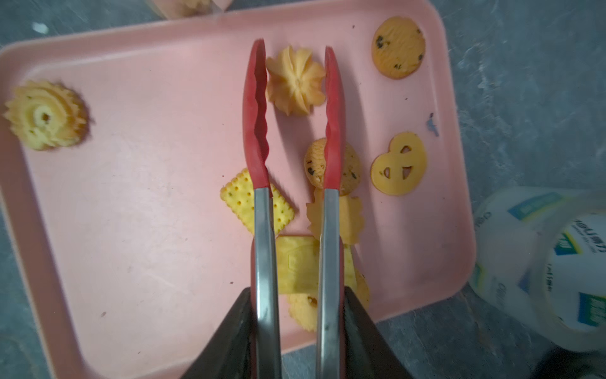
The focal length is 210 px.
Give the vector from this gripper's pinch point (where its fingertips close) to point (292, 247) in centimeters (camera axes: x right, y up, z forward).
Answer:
(-0.5, 0.9, 5.3)

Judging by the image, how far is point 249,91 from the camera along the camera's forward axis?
10.2 centimetres

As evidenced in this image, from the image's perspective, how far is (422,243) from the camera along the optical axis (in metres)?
0.175

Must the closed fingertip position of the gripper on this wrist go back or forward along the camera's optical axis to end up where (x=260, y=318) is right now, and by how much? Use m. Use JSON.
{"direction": "back", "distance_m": 0.022}

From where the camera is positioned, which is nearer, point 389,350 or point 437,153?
point 389,350

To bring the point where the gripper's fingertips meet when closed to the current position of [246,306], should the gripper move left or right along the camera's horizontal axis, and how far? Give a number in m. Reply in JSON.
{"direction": "left", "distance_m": 0.020}

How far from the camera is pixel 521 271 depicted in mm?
144

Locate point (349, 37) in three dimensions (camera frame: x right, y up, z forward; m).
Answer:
(0.039, 0.103, 0.160)

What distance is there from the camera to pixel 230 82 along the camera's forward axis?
0.493ft

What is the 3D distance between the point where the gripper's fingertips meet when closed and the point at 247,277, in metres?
0.074

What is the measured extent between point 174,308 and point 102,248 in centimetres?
6.2

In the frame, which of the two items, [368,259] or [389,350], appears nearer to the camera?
[389,350]

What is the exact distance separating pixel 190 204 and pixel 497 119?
25.9 cm

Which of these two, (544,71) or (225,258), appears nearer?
(225,258)

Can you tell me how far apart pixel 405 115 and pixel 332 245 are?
134mm

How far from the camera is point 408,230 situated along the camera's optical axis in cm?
17.3

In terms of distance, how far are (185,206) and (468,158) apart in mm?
230

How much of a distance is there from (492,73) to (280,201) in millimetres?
207

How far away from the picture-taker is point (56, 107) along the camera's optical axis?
0.131 metres

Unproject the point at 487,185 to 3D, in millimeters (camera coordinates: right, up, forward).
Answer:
(166, -1, 185)

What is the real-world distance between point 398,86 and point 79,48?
0.220m

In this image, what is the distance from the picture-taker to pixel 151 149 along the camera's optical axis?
146 mm

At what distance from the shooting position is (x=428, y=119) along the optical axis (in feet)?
0.563

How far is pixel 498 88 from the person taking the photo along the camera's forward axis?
0.182 m

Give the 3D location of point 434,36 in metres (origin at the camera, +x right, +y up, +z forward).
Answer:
(0.105, 0.105, 0.163)

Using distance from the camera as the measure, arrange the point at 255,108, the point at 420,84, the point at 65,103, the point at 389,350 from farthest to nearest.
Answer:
1. the point at 420,84
2. the point at 65,103
3. the point at 255,108
4. the point at 389,350

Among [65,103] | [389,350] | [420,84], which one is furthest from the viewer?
[420,84]
